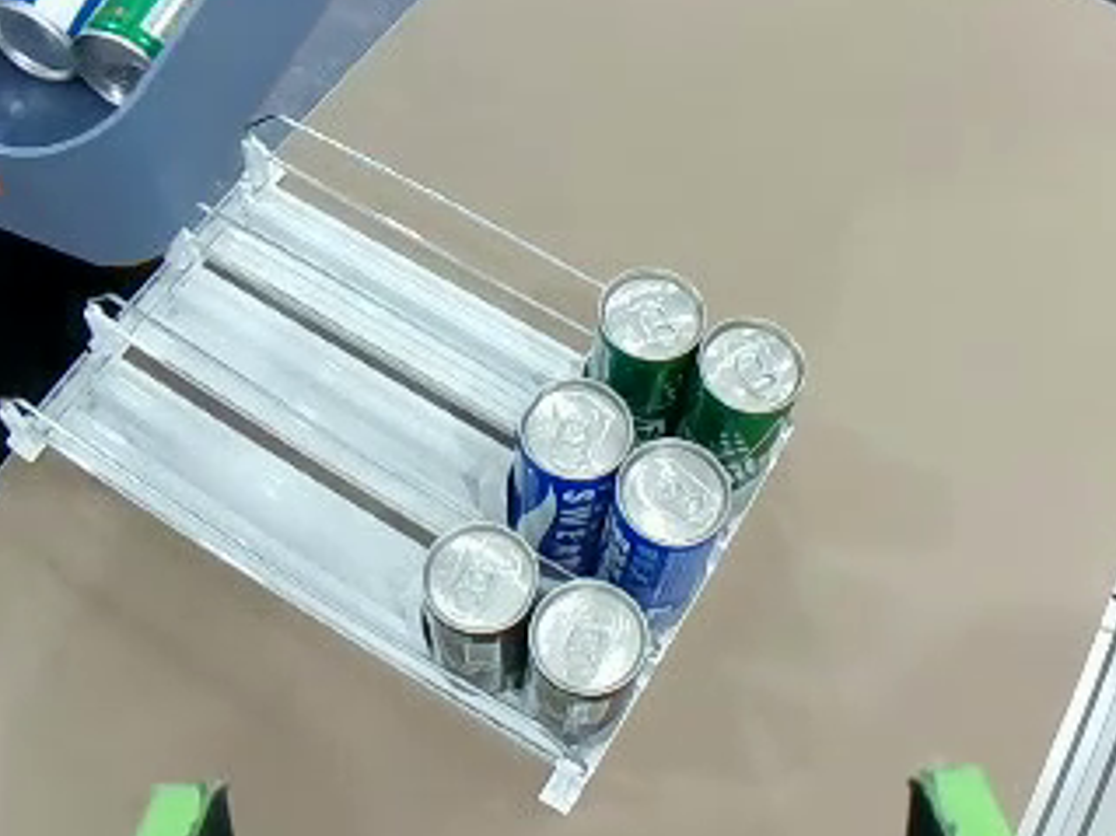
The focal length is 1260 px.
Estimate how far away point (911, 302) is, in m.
0.780
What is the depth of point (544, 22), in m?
0.862
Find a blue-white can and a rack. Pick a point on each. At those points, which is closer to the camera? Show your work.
Blue-white can: at (575, 435), depth ≈ 56.1 cm
Rack: at (309, 397), depth ≈ 71.2 cm
Compare the depths: 56.1 < 71.2
Closer: blue-white can
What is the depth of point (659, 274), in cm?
60.6
